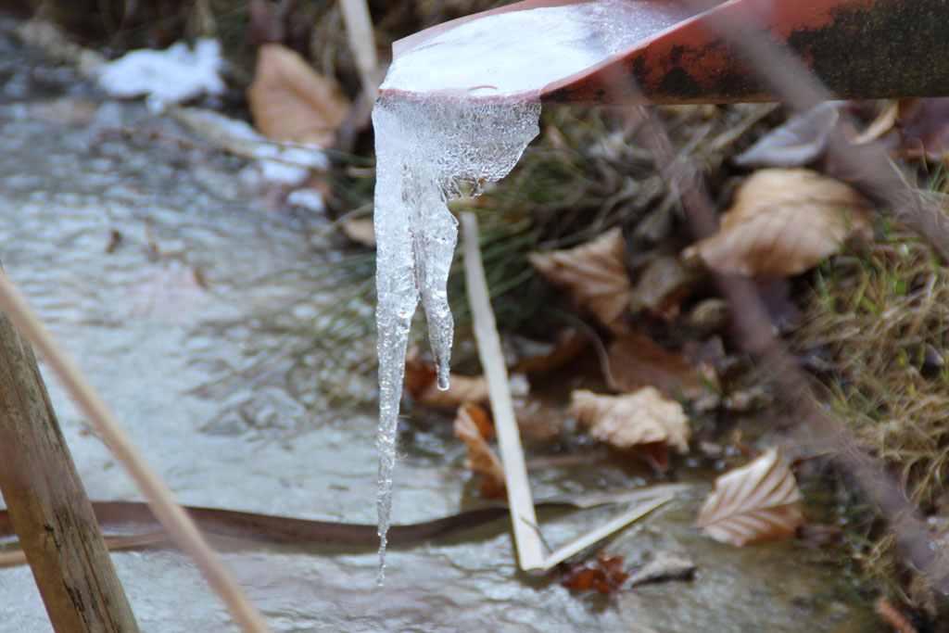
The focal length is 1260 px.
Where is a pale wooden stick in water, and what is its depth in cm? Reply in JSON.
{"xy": [501, 403], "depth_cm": 64.9}
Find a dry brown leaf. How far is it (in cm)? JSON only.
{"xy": [785, 224], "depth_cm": 67.1}
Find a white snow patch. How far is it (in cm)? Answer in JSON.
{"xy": [165, 73], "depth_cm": 111.3}
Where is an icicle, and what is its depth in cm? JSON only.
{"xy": [426, 231], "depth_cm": 52.1}
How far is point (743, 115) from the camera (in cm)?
75.9
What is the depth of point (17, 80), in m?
1.112
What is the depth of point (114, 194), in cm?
90.9
